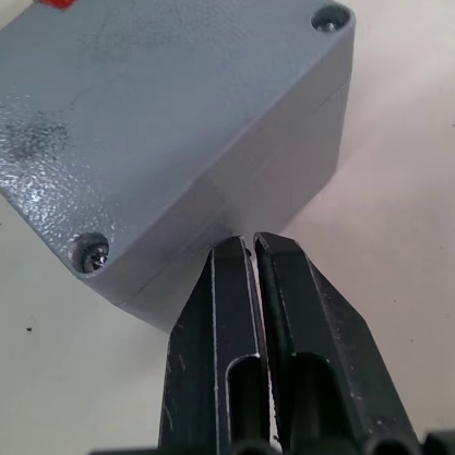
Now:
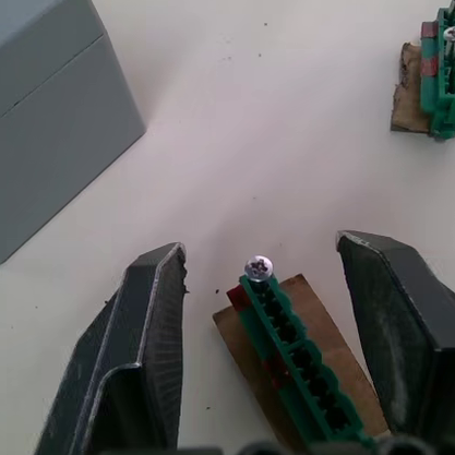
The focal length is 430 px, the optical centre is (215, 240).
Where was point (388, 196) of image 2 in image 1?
out of view
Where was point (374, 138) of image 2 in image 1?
out of view
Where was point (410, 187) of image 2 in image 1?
out of view
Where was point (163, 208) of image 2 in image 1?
hidden
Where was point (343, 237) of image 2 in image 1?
on the gripper
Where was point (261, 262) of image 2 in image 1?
moved
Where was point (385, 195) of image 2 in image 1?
out of view
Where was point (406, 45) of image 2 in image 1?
out of view
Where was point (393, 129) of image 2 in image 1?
out of view
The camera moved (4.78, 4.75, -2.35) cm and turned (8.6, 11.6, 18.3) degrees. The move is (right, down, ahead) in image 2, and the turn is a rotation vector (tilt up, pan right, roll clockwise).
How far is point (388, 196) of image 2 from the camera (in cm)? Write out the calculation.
Match in image 1: out of view, so can't triangulate
Depth ≈ 12.4 cm
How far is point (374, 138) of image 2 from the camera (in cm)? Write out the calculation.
Match in image 1: out of view, so can't triangulate
Depth ≈ 13.6 cm
